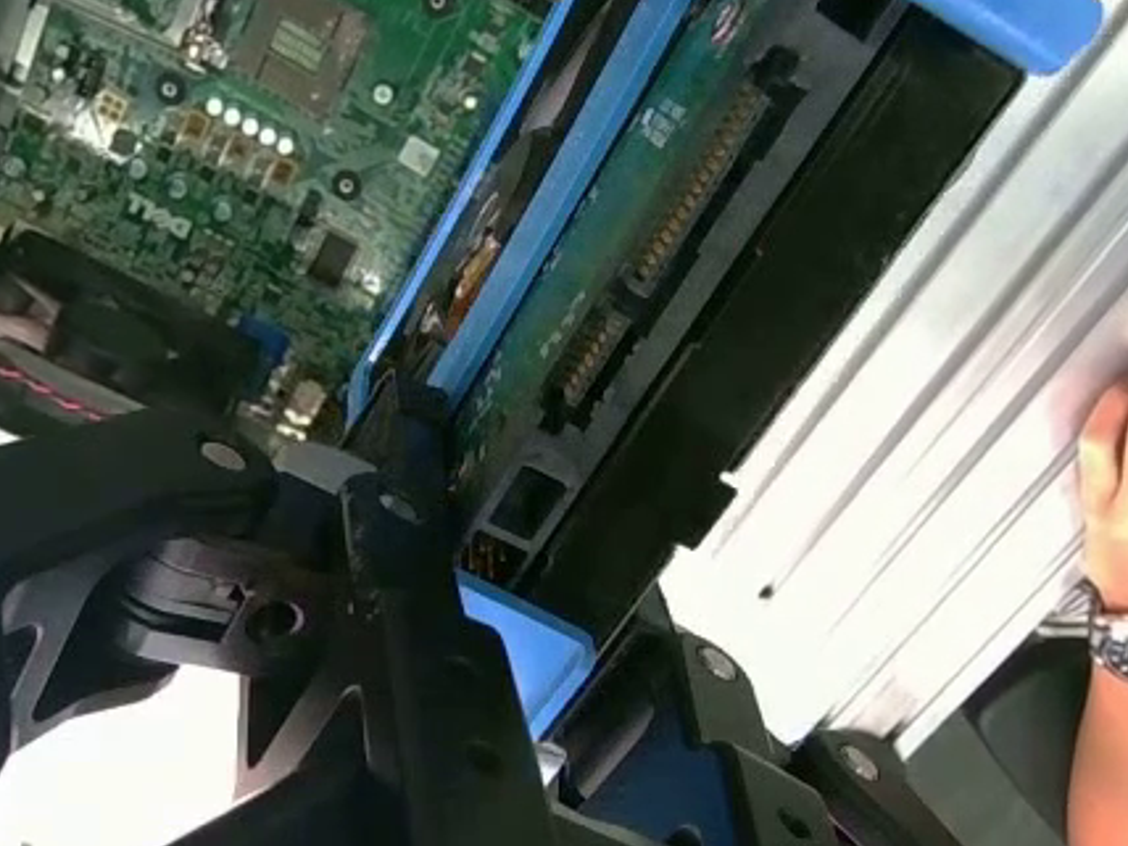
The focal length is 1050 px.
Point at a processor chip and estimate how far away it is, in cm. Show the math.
Location: (299, 43)
Opposite edges: (251, 13), (350, 73)
Size in pixels = sqrt((350 - 251)^2 + (73 - 13)^2) = 116 px
Actual size ≈ 4.1 cm
Distance from the camera = focal length * actual size / size in pixels = 1050 * 4.1 / 116 = 37.1 cm
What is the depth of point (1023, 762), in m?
0.648
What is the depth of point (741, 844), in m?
0.093
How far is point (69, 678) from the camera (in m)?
0.104
